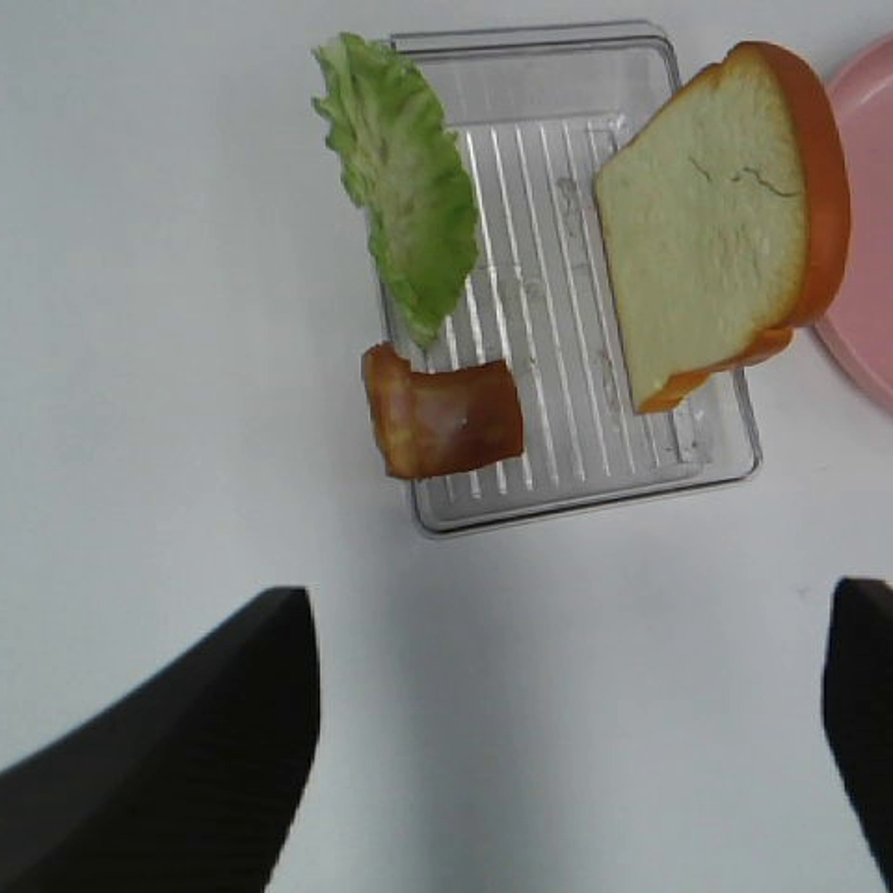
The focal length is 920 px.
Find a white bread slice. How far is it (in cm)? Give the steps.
Pixel: (724, 203)
Edge pixels: (701, 73), (752, 361)
Size in pixels = sqrt((752 - 701)**2 + (361 - 73)**2) = 292 px
Actual size ~ 10.2 cm
Depth = focal length * actual size / size in pixels = 920 * 10.2 / 292 = 32.1 cm
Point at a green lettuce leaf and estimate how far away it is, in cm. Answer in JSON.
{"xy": [406, 175], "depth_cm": 37.4}
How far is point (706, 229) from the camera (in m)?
0.326
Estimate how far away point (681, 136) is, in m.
0.335
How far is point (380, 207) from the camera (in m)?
0.344
